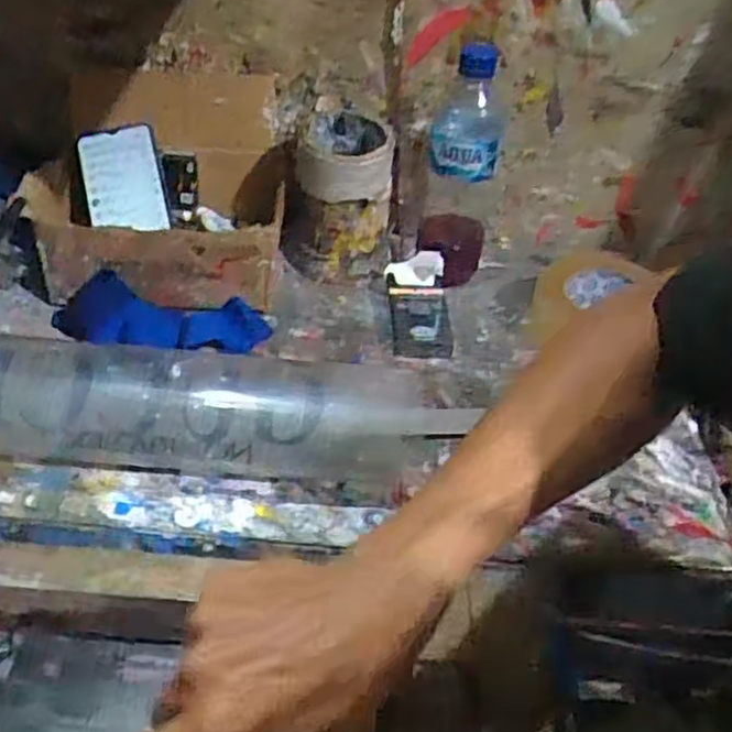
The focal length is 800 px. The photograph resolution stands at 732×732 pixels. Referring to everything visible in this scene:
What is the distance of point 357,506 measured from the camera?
0.585 metres

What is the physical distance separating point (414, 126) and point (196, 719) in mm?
597

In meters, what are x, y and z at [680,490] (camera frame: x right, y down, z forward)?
(0.234, 0.092, 0.606)

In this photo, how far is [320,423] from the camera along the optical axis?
0.565 metres

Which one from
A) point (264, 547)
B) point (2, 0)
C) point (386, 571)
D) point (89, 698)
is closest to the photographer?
point (386, 571)

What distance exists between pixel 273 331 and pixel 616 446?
356 millimetres

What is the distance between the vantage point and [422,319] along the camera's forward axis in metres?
0.720

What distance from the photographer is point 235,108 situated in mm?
757

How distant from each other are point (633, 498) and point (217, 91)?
1.691ft

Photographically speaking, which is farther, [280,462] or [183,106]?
[183,106]

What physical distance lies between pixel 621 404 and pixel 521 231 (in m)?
0.446

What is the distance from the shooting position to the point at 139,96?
2.434 feet

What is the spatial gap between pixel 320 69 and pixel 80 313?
0.313 metres

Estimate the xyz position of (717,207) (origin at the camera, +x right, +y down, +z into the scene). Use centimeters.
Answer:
(35.6, -16.1, 81.9)

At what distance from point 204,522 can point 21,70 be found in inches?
18.29

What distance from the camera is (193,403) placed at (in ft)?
1.842

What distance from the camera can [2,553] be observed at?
47.2cm

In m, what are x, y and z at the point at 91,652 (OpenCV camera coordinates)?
(-0.163, 0.170, 0.475)

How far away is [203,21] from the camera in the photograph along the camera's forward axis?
0.706m

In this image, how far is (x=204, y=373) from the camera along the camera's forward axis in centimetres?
56.9

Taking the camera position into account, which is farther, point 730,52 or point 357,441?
point 730,52

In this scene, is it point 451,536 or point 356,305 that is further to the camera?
point 356,305

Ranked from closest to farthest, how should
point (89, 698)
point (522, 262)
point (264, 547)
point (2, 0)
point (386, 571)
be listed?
point (386, 571) → point (89, 698) → point (264, 547) → point (2, 0) → point (522, 262)
